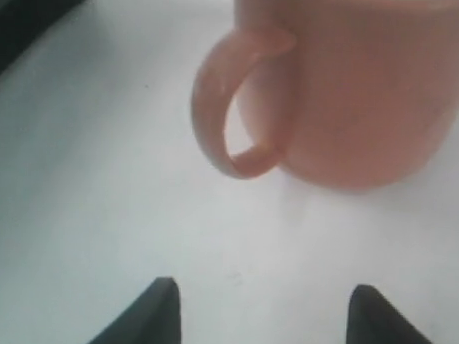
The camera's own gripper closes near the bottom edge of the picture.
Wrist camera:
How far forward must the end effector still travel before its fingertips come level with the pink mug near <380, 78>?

3.8 cm.

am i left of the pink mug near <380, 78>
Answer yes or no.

Yes.

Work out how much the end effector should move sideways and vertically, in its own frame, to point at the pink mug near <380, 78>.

Right 2.9 cm, up 5.7 cm.

